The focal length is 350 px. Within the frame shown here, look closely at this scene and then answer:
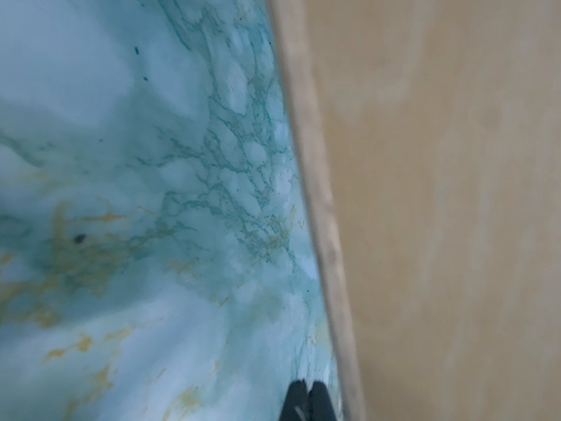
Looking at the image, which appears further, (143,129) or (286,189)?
(286,189)

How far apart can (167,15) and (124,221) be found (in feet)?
0.204

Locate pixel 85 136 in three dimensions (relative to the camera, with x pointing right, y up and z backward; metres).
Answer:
(-0.044, 0.016, -0.083)

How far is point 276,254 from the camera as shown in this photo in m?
0.192

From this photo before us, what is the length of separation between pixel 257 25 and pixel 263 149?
5.8 centimetres

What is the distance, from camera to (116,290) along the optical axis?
0.091 m

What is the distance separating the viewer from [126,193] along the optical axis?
94 mm

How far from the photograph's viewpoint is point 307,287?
0.246 m

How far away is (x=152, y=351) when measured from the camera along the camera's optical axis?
102 mm

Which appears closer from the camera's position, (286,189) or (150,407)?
(150,407)

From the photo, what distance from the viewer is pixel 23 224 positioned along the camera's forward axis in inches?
2.76

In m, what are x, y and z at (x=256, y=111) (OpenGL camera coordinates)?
(-0.011, 0.046, -0.173)

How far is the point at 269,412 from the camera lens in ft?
0.582

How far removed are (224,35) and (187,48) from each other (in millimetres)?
30

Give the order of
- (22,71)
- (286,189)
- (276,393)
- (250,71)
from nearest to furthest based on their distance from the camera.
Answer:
(22,71), (250,71), (276,393), (286,189)

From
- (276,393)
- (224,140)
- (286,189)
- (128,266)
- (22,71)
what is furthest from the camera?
(286,189)

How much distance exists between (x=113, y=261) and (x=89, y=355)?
20 millimetres

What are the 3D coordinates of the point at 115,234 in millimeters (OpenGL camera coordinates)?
(-41, -5, -91)

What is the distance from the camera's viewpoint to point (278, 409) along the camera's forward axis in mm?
188

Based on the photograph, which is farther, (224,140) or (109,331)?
(224,140)

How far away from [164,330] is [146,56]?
2.93 inches

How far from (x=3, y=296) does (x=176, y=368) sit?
0.057 m

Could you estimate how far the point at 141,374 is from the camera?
98mm
